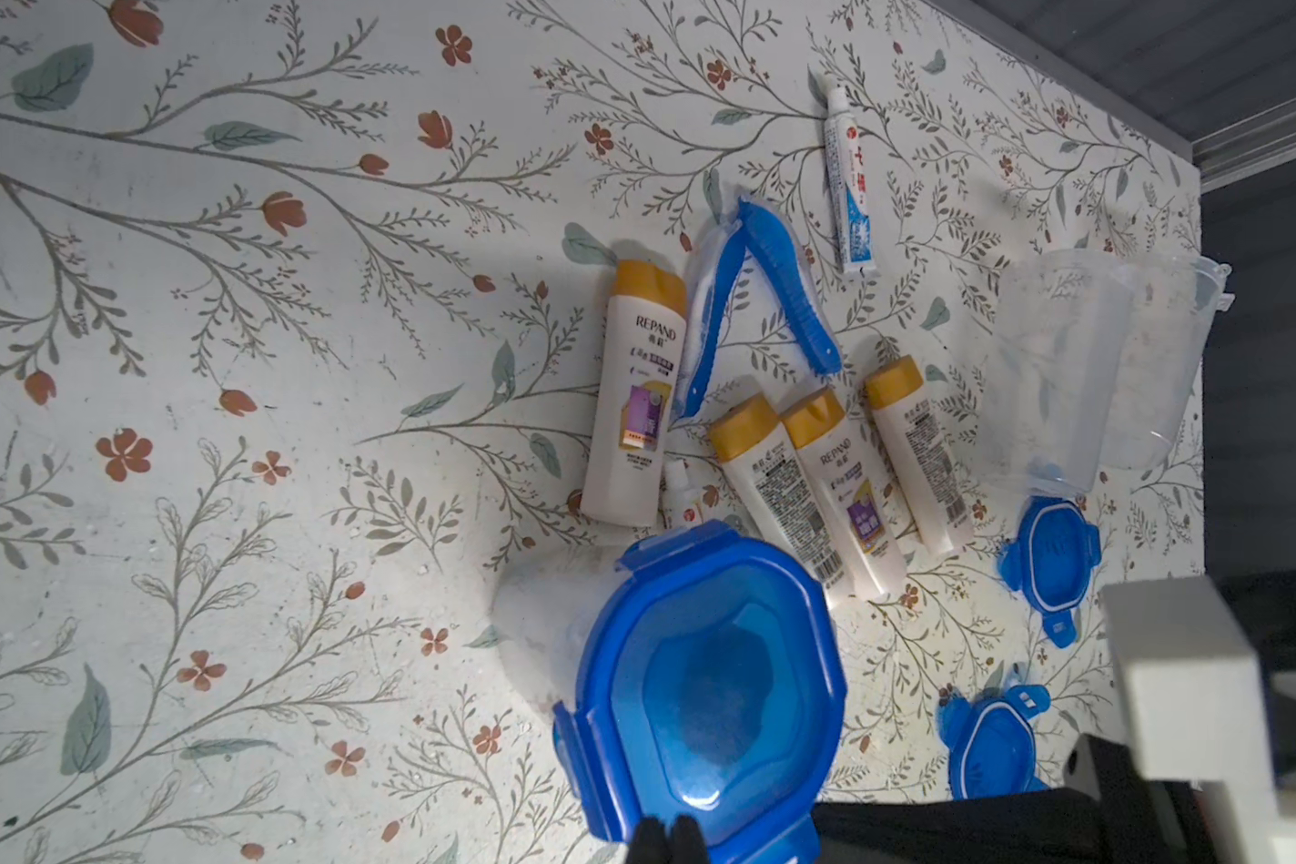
<question>Teleop here, how wide is the cream bottle at (x=646, y=308) so I can set the jaws?</question>
<answer>34 millimeters</answer>
<question>I'm curious how long the cream bottle at (x=646, y=308) is.</question>
<answer>118 millimeters</answer>
<question>Hey, which is nearer the camera, the white-and-blue toothpaste tube or the cream bottle at (x=646, y=308)?</question>
<answer>the cream bottle</answer>
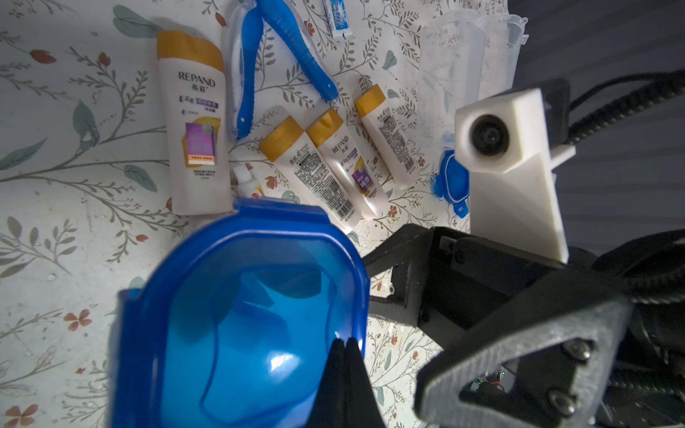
<question>Hey, which is nearer the camera, the blue lid at (x=450, y=190) or the cream bottle at (x=376, y=116)?</question>
<answer>the cream bottle</answer>
